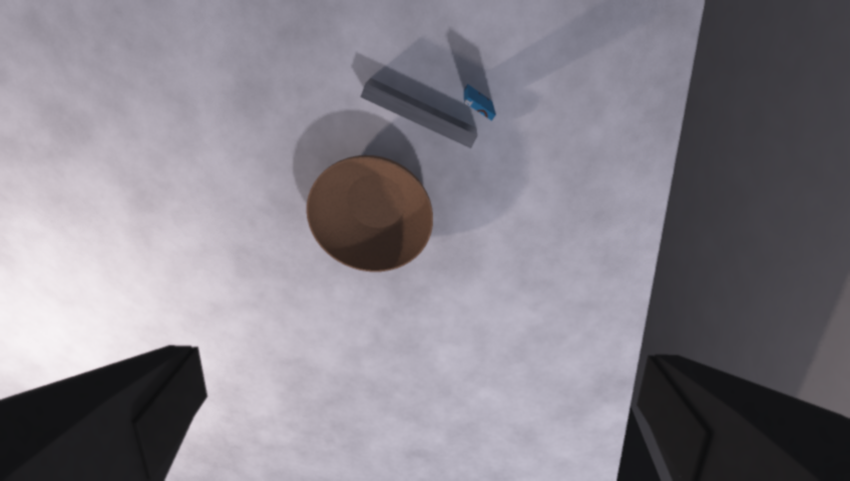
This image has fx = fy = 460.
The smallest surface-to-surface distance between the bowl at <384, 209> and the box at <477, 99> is 7.7 centimeters.
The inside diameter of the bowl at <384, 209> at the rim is 11.4 centimeters.
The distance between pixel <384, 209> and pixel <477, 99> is 15.0 centimeters.
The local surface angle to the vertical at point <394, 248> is 42 deg.
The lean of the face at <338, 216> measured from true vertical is 52 deg.
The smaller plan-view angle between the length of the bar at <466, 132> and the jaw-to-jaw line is 23 deg.
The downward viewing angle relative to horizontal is 60 deg.
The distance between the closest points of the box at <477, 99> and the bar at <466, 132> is 2.1 centimeters.
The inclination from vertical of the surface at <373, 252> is 40 deg.
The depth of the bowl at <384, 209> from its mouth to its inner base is 3.7 centimeters.
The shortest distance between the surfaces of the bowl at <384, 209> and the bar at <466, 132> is 3.8 centimeters.
